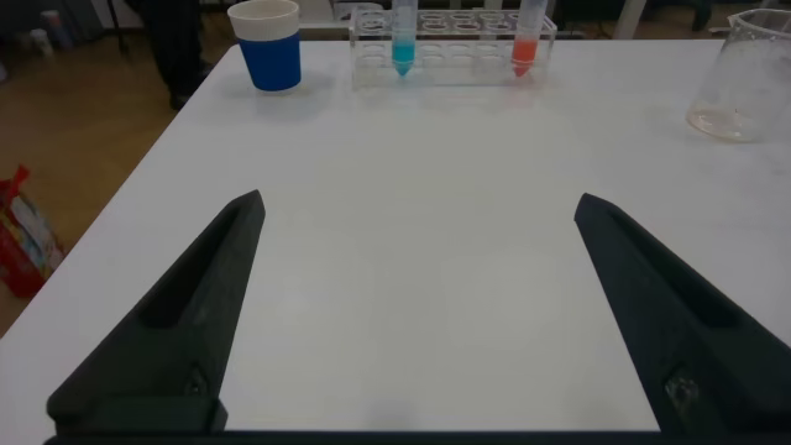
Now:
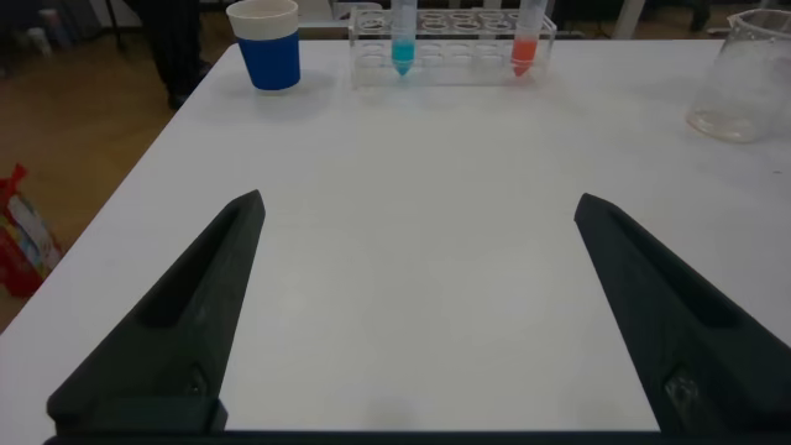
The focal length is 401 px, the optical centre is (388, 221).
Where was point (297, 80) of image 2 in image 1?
[298, 81]
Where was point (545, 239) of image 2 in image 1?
[545, 239]
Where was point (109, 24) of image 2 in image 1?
[111, 25]
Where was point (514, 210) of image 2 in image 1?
[514, 210]
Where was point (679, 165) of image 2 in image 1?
[679, 164]
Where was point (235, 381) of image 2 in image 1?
[235, 380]
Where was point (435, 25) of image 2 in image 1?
[436, 25]
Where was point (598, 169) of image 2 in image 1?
[599, 169]
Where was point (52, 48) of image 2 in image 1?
[54, 50]
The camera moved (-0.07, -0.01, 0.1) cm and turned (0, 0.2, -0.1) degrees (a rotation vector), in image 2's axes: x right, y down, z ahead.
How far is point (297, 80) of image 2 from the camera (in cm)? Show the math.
In image 1: (298, 81)
Lens distortion: small
Corrected for the turn = (298, 81) rotated by (0, -0.2, 0.1) degrees = (297, 81)
Parallax in y = 81 − 80 = 1 px, too small to triangulate
Estimated depth ≈ 49.1 cm
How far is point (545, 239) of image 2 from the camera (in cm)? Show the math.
In image 1: (545, 239)
Lens distortion: small
Corrected for the turn = (545, 239) rotated by (0, -0.2, 0.1) degrees = (543, 239)
Parallax in x = 543 − 545 = -2 px, too small to triangulate
Estimated depth ≈ 30.7 cm
